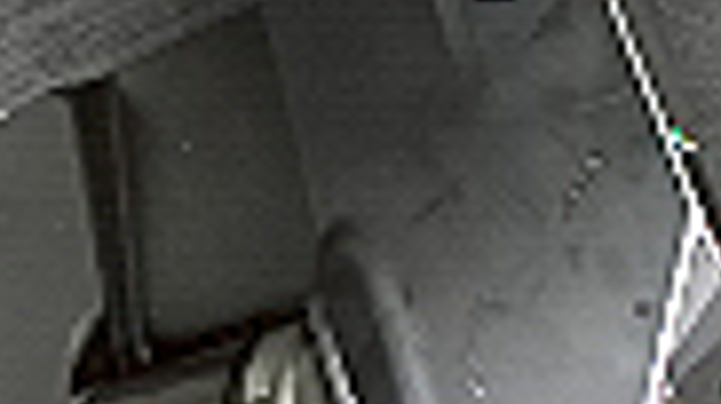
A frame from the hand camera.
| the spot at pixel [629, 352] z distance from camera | 0.395 m |
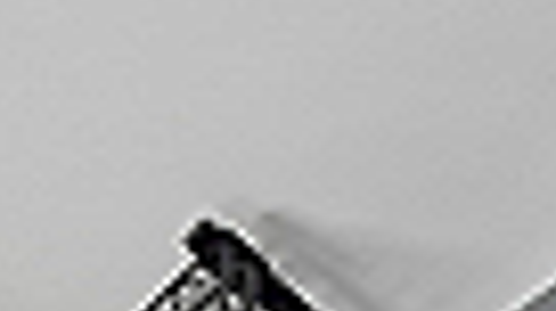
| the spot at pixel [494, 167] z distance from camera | 0.476 m |
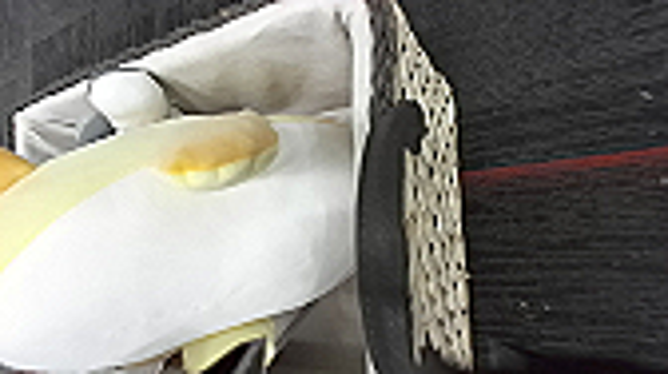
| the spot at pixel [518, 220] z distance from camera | 0.278 m |
